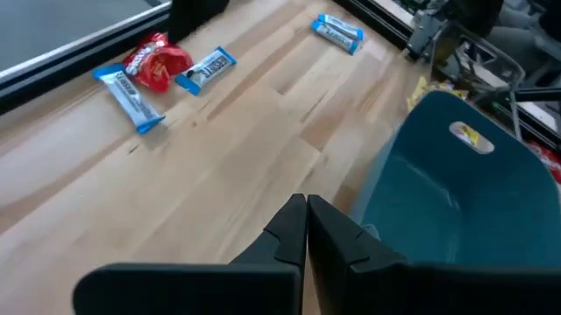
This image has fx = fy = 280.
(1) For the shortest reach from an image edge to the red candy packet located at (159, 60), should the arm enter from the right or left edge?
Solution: Left
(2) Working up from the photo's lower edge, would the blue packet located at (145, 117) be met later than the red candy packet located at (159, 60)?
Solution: No
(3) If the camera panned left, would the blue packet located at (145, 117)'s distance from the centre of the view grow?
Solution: No
